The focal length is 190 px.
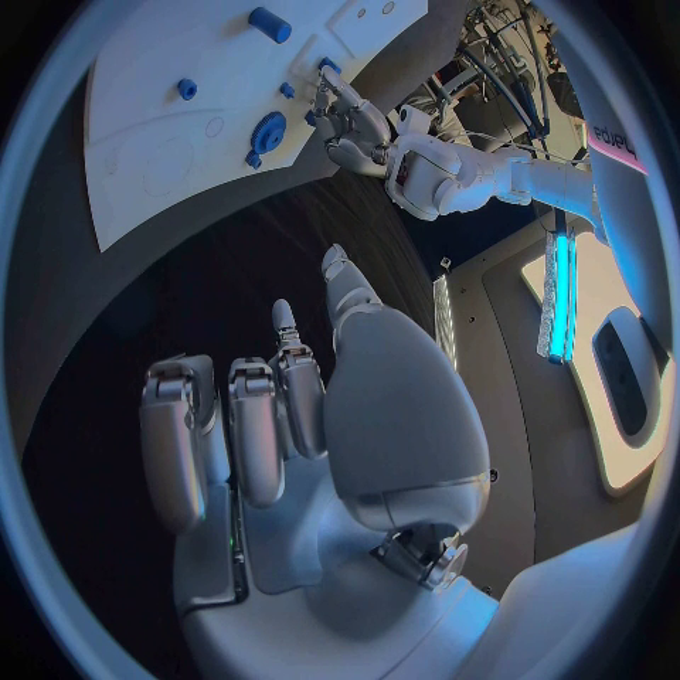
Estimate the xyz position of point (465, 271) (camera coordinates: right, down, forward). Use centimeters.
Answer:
(175.0, -73.7, 214.0)

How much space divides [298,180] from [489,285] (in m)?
2.20

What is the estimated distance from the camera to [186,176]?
15.6 centimetres

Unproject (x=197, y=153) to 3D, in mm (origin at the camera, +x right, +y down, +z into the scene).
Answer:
(-159, -173, 146)

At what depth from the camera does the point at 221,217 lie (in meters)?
0.31

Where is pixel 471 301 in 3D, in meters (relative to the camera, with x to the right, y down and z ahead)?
(1.506, -0.345, 1.774)

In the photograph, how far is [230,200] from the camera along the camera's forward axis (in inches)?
11.63

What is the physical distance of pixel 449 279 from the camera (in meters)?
2.30

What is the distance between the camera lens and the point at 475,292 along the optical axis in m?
1.80

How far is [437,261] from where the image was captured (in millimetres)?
2430

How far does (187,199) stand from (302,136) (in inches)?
9.49

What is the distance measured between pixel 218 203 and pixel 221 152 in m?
0.11

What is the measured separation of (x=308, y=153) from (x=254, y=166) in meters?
0.22

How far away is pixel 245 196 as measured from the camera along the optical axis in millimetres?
332

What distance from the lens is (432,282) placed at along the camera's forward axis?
257.3cm

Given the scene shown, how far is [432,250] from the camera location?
2.39 metres

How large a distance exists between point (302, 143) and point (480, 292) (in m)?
2.21
